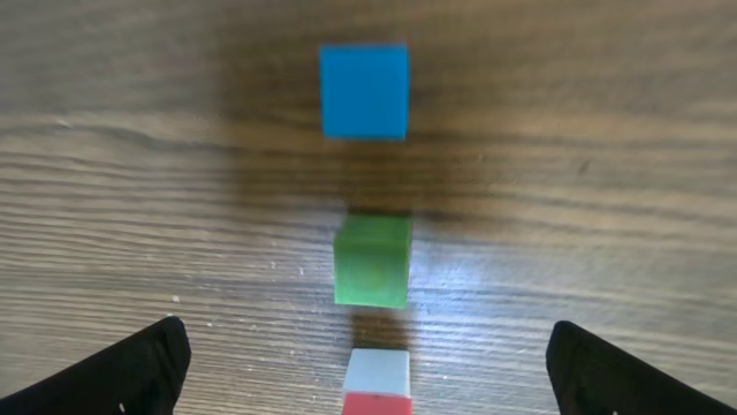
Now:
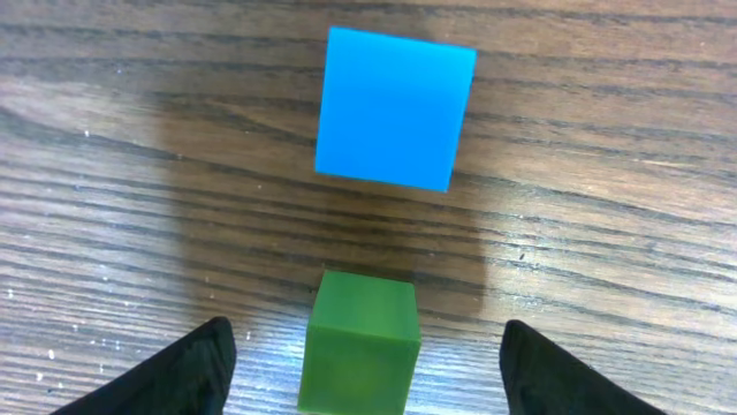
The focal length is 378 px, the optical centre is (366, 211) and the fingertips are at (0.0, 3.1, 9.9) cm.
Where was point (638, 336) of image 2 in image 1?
[592, 241]
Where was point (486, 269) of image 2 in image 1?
[462, 202]
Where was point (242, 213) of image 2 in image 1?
[289, 181]
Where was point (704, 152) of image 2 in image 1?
[605, 93]
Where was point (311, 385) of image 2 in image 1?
[341, 281]
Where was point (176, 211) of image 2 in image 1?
[247, 186]
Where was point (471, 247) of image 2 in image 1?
[448, 187]
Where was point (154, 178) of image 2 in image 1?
[232, 165]
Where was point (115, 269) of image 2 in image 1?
[211, 231]
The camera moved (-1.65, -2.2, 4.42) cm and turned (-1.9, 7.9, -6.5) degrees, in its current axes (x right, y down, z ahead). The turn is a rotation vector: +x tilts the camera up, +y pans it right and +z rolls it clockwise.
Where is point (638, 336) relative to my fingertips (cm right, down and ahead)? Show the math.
Same point in image 1: (592, 241)
Lens distortion: small
Corrected for the turn = (592, 241) rotated by (1.9, -7.9, 6.5) degrees = (522, 248)
Disparity in x = 522 − 638 = -116 px
Pixels from centre = 522 − 366 = 156 px
Depth = (focal length × move right − pixels from centre × move ahead) / disparity = (378 × (-1.65) − 156 × 4.42) / (-116) = (-623.7 − 689.52) / (-116) = -1313.22 / (-116) = 11.3 cm
Right of the camera = (x − centre x) × depth / focal length = (638 − 366) × 11.3 / 378 = 8.1 cm
Down from the camera = (y − centre y) × depth / focal length = (336 − 211) × 11.3 / 378 = 3.7 cm
From the fingertips = (right, down, depth) − fingertips = (8.1, 3.7, 11.3) − (0.0, 3.1, 9.9) = (8.1, 0.6, 1.4) cm
Between the fingers? no
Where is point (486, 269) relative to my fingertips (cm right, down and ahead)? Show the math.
Same point in image 1: (462, 202)
Lens distortion: small
Corrected for the turn = (462, 202) rotated by (1.9, -7.9, 6.5) degrees = (409, 198)
Disparity in x = 409 − 486 = -77 px
Pixels from centre = 409 − 366 = 43 px
Depth = (focal length × move right − pixels from centre × move ahead) / disparity = (378 × (-1.65) − 43 × 4.42) / (-77) = (-623.7 − 190.06) / (-77) = -813.76 / (-77) = 10.6 cm
Right of the camera = (x − centre x) × depth / focal length = (486 − 366) × 10.6 / 378 = 3.4 cm
Down from the camera = (y − centre y) × depth / focal length = (269 − 211) × 10.6 / 378 = 1.6 cm
From the fingertips = (right, down, depth) − fingertips = (3.4, 1.6, 10.6) − (0.0, 3.1, 9.9) = (3.4, -1.5, 0.7) cm
Between the fingers? maybe
